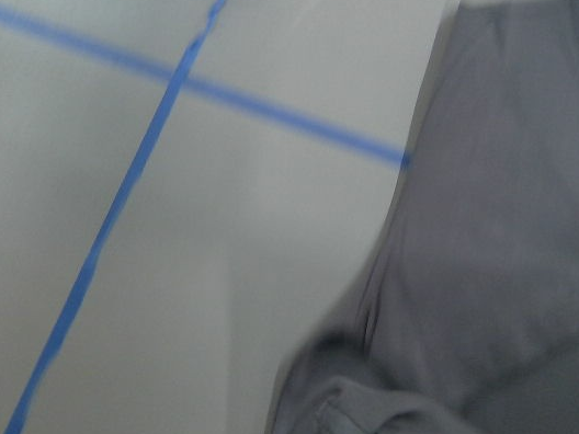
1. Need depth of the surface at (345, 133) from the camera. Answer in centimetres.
36.7
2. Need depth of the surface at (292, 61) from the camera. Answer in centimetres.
37.9
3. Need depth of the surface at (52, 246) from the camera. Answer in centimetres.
33.9
